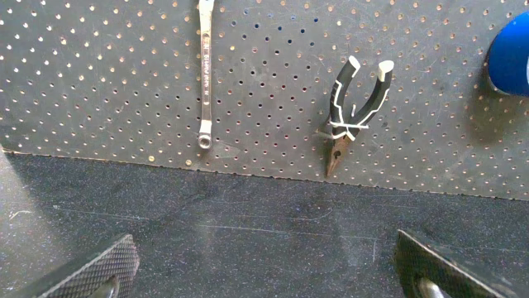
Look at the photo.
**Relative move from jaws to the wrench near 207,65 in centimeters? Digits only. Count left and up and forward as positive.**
7.4, 2.4, 23.8

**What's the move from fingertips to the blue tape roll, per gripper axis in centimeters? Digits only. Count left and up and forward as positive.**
-25.2, 4.4, 24.9

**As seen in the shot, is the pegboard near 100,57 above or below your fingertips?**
Above.

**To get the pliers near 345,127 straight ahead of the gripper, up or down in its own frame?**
down

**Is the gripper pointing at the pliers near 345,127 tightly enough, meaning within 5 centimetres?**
No.

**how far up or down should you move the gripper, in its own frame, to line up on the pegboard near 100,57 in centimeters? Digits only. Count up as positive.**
3.2

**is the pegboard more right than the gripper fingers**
No.

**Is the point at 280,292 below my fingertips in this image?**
Yes.

